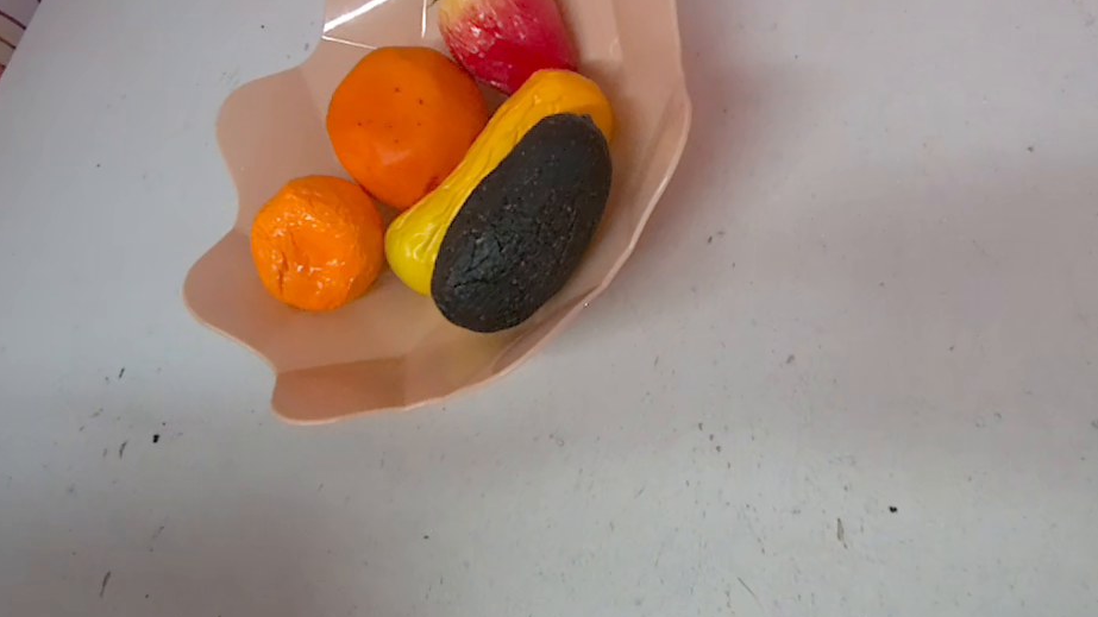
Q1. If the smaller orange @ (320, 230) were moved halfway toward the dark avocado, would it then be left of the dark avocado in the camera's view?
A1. yes

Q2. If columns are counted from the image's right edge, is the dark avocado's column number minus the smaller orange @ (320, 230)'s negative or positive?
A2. negative

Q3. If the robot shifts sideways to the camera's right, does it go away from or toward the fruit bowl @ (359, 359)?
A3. away from

